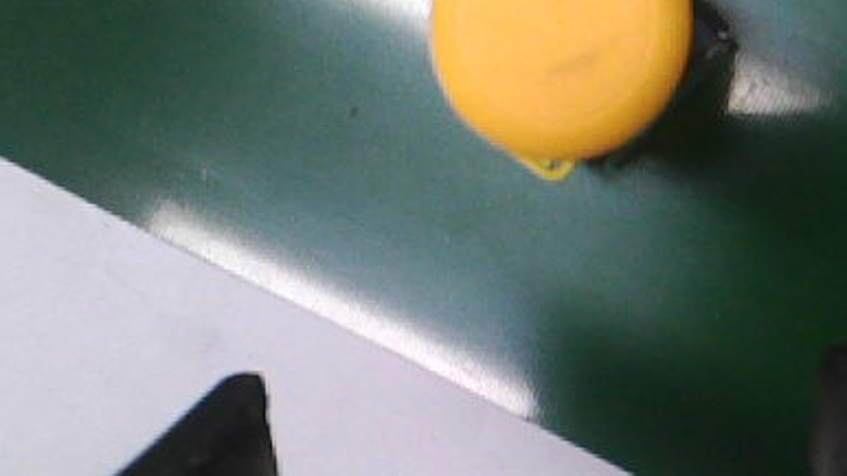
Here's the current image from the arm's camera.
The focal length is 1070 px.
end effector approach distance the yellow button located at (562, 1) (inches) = 1.6
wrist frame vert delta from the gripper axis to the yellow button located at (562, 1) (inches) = up by 1.6
